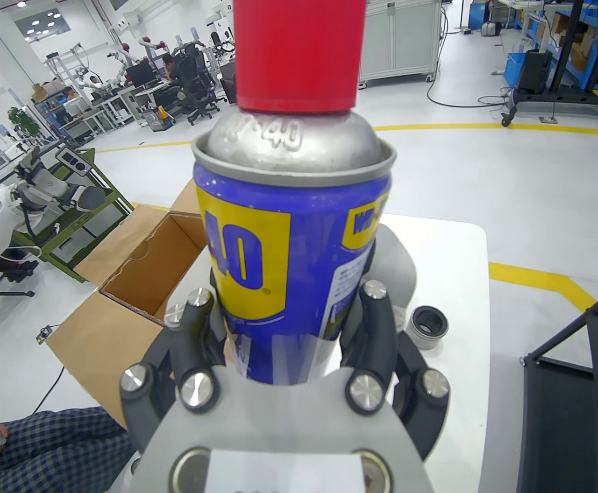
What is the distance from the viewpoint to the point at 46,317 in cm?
144.9

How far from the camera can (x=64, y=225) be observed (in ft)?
4.51

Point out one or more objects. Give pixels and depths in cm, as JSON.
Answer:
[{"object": "cylinder", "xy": [427, 327], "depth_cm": 33.8}, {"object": "can", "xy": [290, 225], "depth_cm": 5.5}]

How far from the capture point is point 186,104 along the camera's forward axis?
401.2 centimetres

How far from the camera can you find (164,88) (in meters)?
3.87

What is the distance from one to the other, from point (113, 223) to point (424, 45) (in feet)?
12.57

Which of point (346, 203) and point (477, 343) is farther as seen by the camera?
point (477, 343)

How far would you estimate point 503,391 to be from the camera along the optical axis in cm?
75.5

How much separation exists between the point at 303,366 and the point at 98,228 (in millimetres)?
2134

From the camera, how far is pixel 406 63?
2702 mm

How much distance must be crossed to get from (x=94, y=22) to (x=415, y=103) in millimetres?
7325

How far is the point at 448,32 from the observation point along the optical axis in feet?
13.37

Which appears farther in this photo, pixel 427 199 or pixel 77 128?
pixel 77 128

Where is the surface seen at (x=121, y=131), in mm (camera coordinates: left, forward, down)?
(3823, 4816, -2382)

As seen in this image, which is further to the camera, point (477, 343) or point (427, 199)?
point (427, 199)

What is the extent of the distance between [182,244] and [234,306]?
0.59 m

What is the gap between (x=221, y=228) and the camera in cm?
6.3

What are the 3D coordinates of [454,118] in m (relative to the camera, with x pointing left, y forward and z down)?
(-1.546, 2.003, -1.132)
